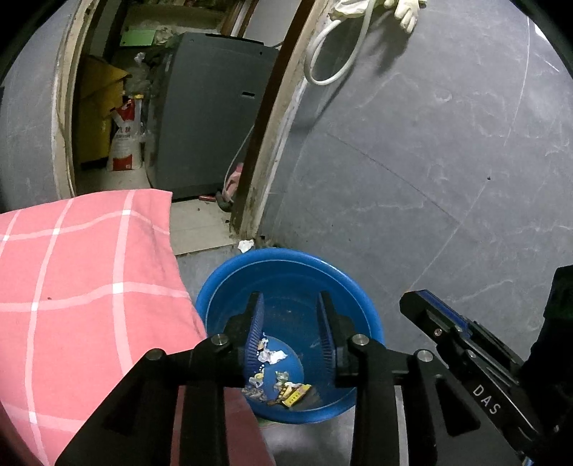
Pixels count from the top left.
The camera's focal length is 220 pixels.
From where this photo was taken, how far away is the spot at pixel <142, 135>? About 109.2 centimeters
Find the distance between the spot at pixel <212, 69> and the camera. About 67.5 centimeters
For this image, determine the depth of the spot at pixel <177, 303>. About 15.2 centimeters
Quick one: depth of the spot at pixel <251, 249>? About 95.3 centimeters
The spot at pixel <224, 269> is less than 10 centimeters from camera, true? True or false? False
